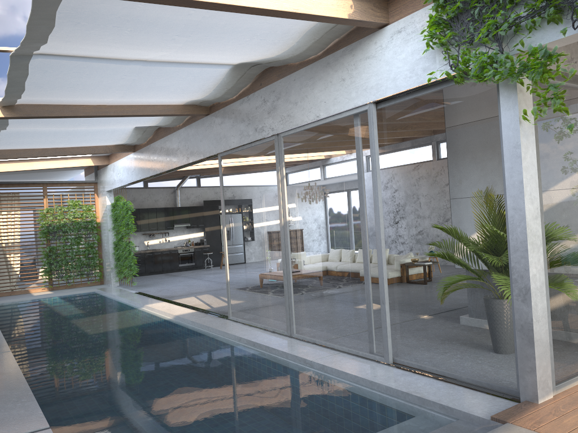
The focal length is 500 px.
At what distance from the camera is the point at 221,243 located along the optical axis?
18.9 m

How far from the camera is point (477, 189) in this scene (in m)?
4.32

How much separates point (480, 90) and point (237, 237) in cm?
455

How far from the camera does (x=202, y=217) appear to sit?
60.4ft

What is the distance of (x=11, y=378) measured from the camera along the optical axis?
218 inches

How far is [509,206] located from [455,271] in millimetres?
853

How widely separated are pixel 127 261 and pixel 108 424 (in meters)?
9.43

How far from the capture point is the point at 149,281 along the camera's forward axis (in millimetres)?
15163

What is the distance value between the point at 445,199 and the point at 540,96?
4.10 ft

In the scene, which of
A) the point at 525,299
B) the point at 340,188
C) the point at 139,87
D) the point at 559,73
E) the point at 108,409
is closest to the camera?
the point at 559,73

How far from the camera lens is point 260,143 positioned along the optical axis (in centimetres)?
711

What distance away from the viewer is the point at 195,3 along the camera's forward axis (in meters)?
3.87

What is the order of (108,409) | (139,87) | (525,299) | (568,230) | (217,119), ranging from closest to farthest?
(525,299)
(568,230)
(108,409)
(139,87)
(217,119)

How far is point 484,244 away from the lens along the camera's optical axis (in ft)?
14.1

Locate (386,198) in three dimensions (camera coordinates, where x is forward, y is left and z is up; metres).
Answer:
(5.23, -1.02, 0.19)

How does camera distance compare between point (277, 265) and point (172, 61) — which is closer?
point (172, 61)

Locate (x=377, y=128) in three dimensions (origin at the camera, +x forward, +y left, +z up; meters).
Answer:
(5.29, -0.93, 0.93)

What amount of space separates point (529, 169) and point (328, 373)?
282 centimetres

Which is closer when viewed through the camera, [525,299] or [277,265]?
[525,299]

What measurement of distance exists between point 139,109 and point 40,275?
8.64 m

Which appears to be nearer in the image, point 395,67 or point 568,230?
point 568,230

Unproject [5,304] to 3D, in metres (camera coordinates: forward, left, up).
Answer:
(12.44, 7.04, -2.18)

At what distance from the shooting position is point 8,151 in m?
10.5
